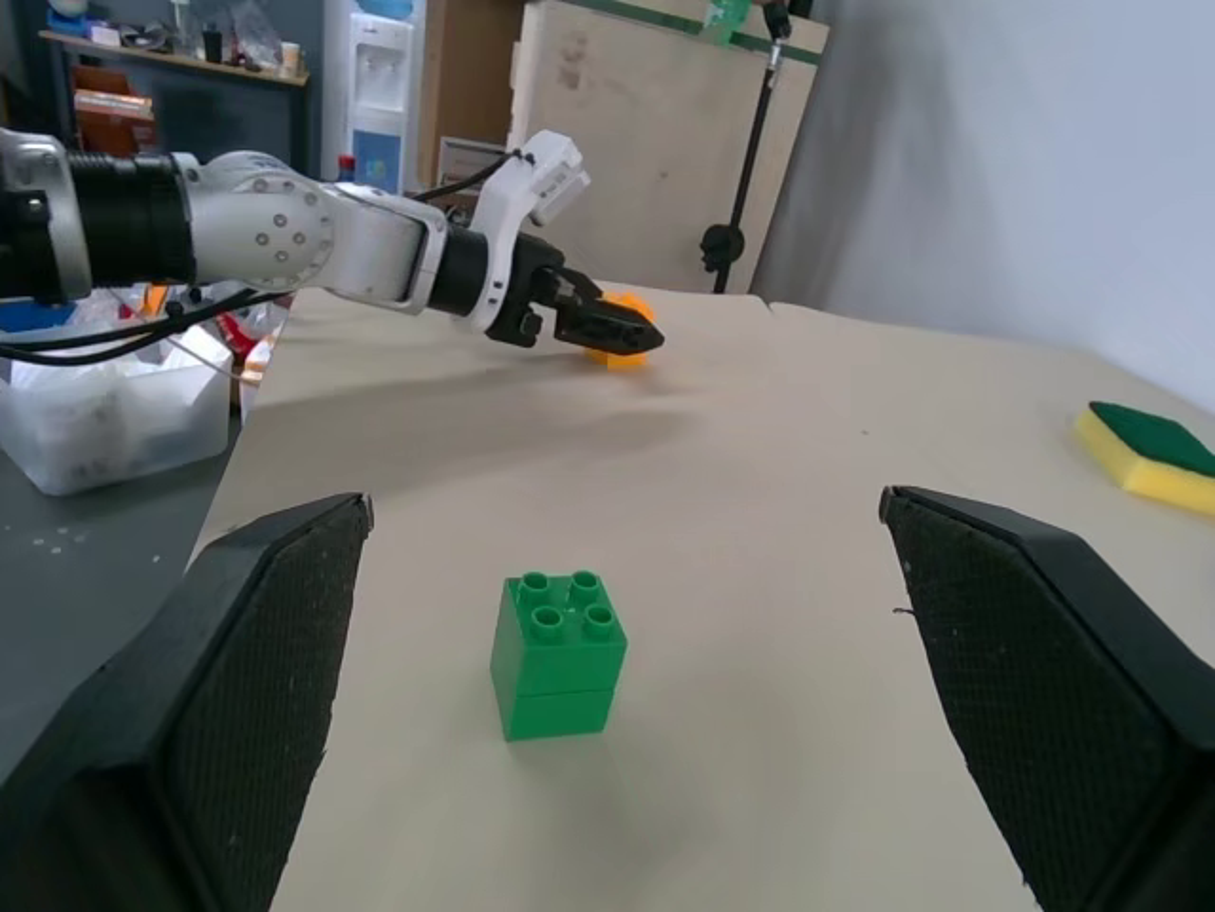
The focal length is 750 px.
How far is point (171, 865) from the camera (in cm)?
5.7
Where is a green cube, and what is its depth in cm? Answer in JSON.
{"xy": [560, 656], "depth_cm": 21.9}
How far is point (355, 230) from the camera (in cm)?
37.4
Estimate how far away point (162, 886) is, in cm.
5.7
